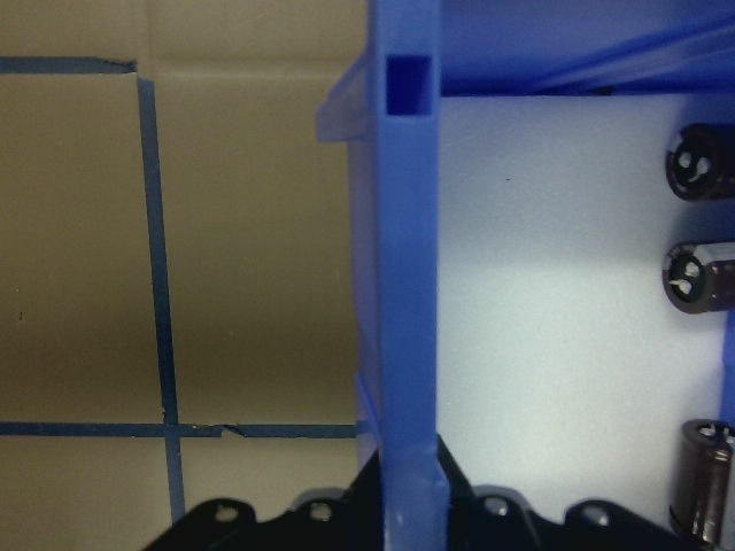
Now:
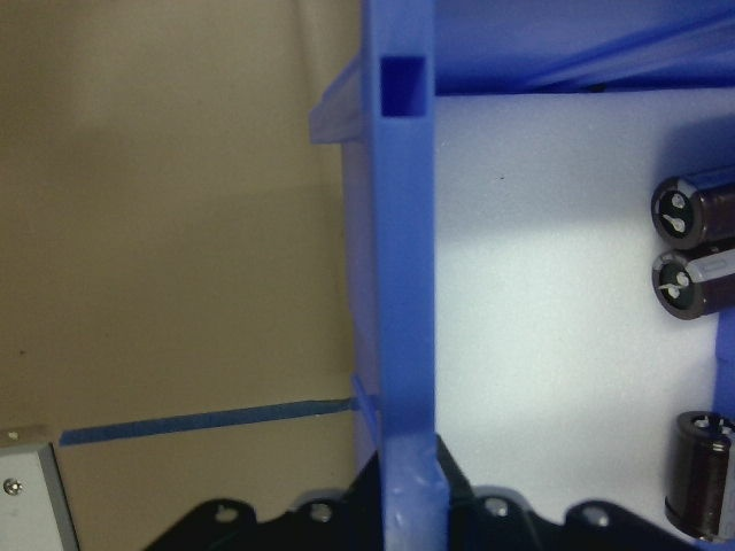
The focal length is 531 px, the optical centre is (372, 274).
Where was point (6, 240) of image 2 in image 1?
out of view
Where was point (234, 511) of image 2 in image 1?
on the gripper
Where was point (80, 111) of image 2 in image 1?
out of view
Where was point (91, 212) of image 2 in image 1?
out of view
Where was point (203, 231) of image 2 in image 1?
out of view
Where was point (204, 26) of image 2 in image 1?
out of view
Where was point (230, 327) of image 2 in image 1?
out of view
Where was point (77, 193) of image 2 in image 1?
out of view
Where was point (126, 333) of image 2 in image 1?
out of view
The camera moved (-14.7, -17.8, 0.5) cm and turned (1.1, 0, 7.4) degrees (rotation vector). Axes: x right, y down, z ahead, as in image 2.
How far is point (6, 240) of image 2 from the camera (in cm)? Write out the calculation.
Match in image 1: out of view, so can't triangulate
Depth ≈ 29.8 cm
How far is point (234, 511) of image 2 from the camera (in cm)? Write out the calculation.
Match in image 1: it moves with the camera, so can't triangulate
Depth ≈ 11.0 cm
